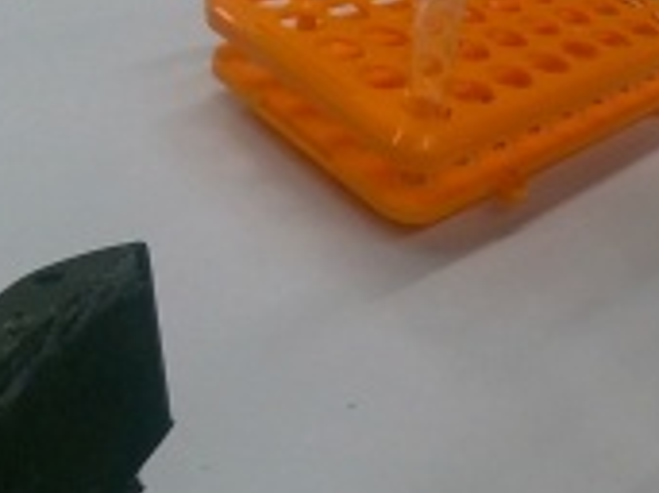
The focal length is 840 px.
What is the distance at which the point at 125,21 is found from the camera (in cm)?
40.8

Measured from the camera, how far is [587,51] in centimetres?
33.5

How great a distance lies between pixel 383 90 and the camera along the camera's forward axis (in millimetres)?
292

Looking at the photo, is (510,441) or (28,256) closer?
(510,441)

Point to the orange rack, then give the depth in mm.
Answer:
(495, 59), 316 mm

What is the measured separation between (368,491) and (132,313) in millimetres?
158

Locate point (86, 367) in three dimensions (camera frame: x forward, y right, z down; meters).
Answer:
(0.079, -0.021, 0.011)

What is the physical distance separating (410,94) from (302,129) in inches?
2.24

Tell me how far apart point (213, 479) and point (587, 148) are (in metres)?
0.228

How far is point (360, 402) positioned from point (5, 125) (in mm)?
181

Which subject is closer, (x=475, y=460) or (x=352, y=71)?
(x=475, y=460)

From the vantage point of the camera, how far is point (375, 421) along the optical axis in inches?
9.69

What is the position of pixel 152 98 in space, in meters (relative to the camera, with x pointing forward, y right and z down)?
(0.362, -0.070, -0.061)

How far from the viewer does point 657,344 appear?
0.277 m

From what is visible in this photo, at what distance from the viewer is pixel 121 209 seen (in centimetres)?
30.9

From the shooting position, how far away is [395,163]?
0.279 m

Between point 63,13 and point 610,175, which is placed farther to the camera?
point 63,13

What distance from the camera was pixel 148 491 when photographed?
226mm
